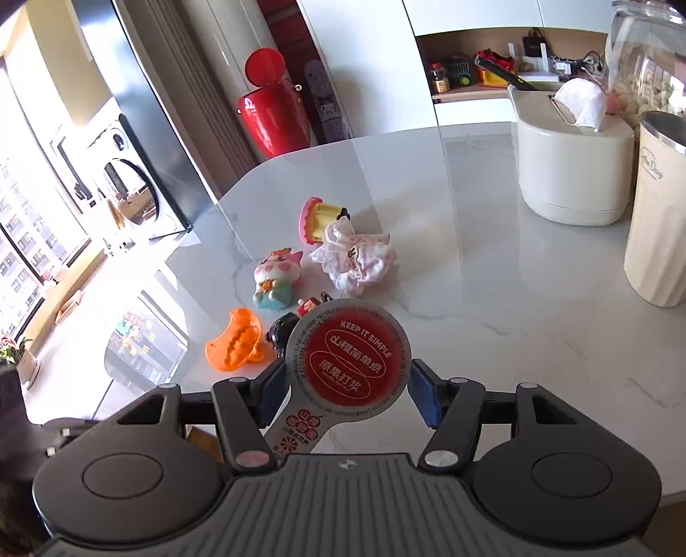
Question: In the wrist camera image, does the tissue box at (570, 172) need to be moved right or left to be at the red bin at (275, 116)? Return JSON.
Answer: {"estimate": "left"}

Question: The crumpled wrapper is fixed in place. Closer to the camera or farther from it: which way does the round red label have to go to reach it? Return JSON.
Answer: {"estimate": "farther"}

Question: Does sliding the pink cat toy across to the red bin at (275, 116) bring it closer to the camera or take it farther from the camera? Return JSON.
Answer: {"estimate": "farther"}

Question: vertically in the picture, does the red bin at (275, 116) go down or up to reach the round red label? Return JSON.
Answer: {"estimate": "down"}

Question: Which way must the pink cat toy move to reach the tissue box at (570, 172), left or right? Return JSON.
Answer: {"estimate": "right"}

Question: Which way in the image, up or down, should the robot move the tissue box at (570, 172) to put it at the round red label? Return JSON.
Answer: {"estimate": "down"}

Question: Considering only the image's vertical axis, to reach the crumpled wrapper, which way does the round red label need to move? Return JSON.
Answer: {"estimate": "up"}

